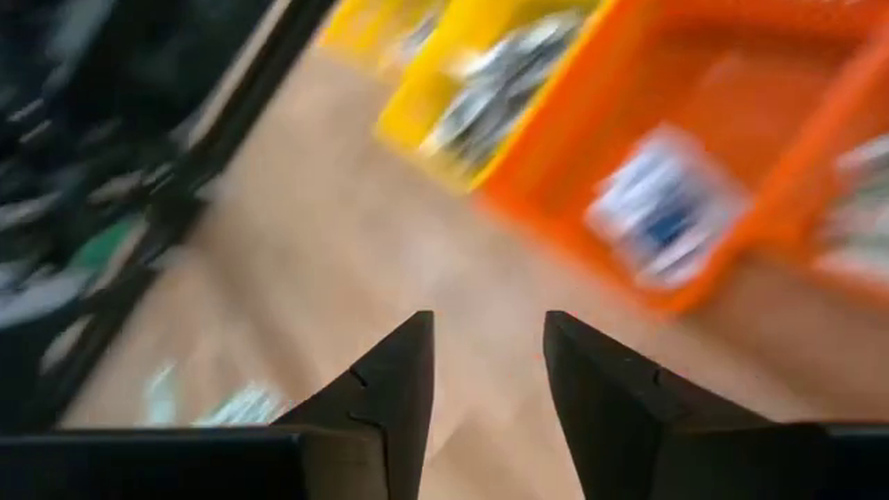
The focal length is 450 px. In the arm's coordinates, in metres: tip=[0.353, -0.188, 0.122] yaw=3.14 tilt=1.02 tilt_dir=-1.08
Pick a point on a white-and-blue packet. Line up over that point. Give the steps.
White-and-blue packet: at (660, 209)
Where the gripper would land: (650, 401)
Error right in the image ≈ 0.026 m
Error up in the image ≈ 0.080 m
Image right, in the arm's axes = (cos(yaw), sin(yaw)) = (cos(3.14), sin(3.14)) = (-1.000, 0.002)
Image up, in the arm's axes = (-sin(yaw), cos(yaw)) = (-0.002, -1.000)
Move = error right × image right + error up × image up = 0.026 × (-1.000, 0.002) + 0.080 × (-0.002, -1.000) = (-0.026, -0.080) m
Goal = tip + move = (0.353, -0.188) + (-0.026, -0.080) = (0.327, -0.268) m
Distance to move = √((-0.026)² + (-0.080)²) = 0.084 m
Lined up to begin with (within 0.02 m)? 0.084 ≥ 0.02, so no
